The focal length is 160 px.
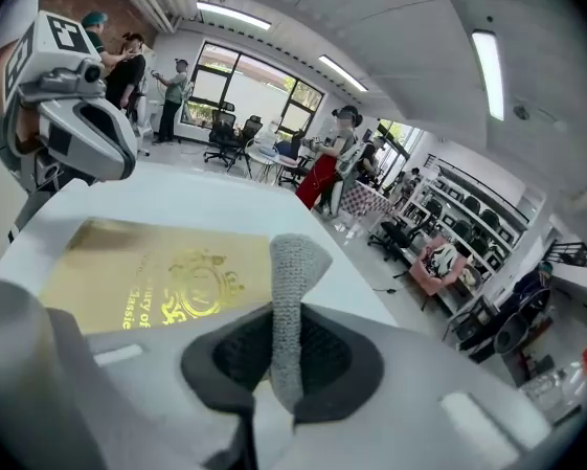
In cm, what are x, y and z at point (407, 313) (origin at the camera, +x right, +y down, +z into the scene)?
(134.9, 94.5, 156.0)

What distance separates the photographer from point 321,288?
0.258 metres

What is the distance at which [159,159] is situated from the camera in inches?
80.38

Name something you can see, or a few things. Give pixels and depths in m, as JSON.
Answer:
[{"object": "cloth", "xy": [293, 262], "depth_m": 0.097}, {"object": "book cover", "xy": [150, 277], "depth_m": 0.104}]

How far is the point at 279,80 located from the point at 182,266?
5085 millimetres

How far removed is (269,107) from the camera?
3.467m

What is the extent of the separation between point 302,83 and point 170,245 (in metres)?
5.251

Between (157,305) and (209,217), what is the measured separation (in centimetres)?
20.9

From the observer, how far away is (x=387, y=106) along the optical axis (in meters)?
2.927

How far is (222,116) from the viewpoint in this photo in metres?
2.502

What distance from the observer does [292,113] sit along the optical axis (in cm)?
374.5

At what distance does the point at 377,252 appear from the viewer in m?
2.560

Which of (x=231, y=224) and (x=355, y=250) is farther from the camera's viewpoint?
(x=355, y=250)

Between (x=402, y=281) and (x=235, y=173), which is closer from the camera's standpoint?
(x=402, y=281)

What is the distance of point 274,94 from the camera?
10.835 feet

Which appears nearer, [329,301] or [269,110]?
[329,301]

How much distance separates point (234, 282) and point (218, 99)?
473.6 cm

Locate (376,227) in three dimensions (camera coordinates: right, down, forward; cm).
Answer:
(177.9, -14.0, 319.0)
